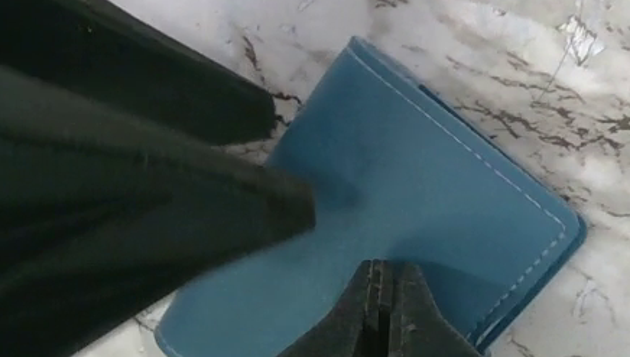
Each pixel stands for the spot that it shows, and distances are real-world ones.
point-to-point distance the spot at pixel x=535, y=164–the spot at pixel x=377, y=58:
4.8 centimeters
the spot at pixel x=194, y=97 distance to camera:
15.4 centimeters
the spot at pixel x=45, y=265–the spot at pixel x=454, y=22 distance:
10.7 centimeters
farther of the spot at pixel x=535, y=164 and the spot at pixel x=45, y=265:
the spot at pixel x=535, y=164
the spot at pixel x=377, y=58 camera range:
15.4 centimeters
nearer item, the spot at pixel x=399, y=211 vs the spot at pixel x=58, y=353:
the spot at pixel x=58, y=353
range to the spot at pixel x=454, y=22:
15.9 centimeters
